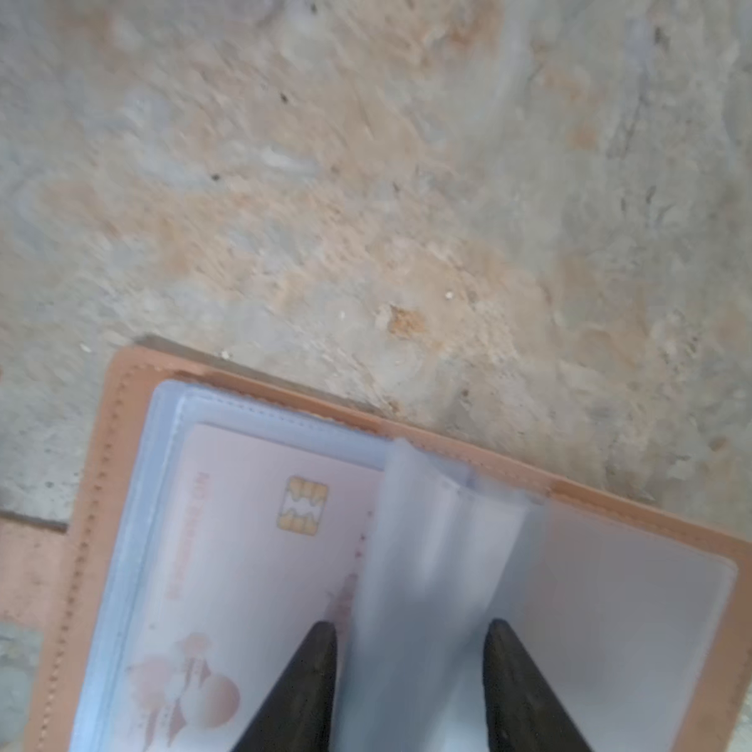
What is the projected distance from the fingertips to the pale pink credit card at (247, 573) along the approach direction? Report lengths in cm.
Roughly 1.1 centimeters
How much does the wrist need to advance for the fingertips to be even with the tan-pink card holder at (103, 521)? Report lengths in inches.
Roughly 0.4 inches
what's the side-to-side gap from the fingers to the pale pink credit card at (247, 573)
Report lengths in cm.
Left 3.9 centimeters
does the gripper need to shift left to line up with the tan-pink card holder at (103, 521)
Yes
